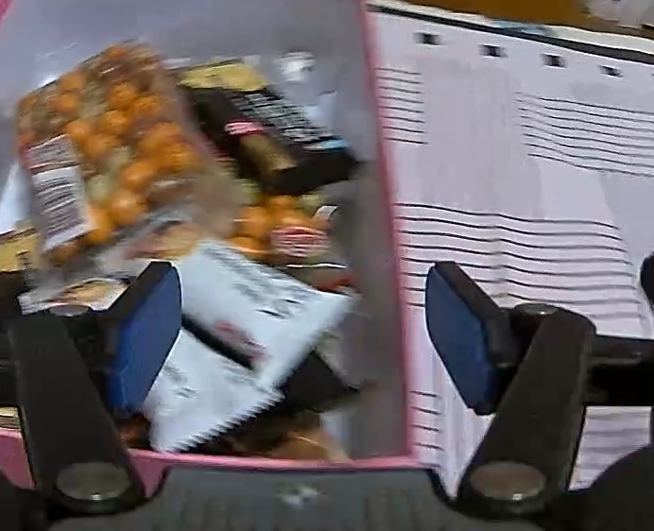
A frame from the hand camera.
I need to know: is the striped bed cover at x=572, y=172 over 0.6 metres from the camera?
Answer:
no
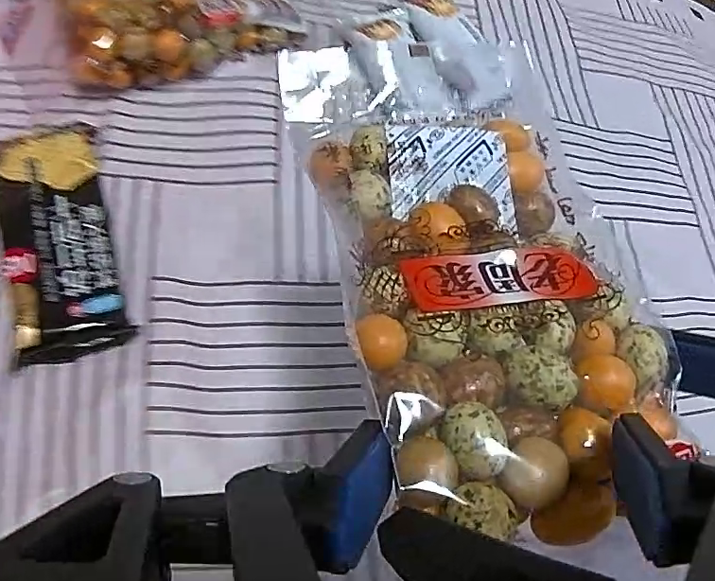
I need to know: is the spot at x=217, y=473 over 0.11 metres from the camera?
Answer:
yes
